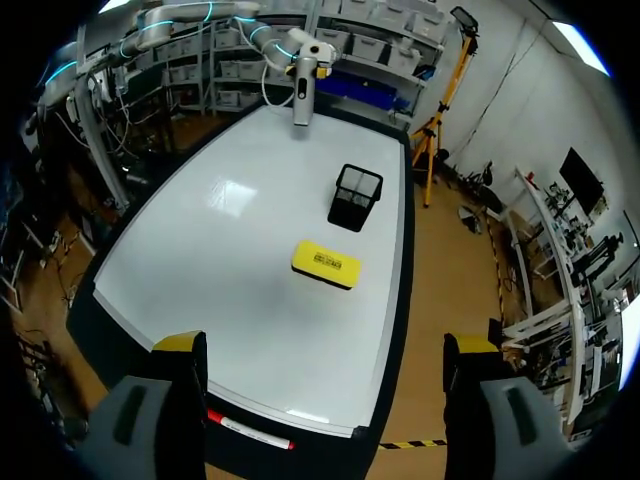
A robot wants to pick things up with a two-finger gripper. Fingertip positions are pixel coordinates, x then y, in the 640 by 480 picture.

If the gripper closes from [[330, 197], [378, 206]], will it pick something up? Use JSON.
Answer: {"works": true}

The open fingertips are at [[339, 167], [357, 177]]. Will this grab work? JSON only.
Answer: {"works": false, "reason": "finger_hits_object"}

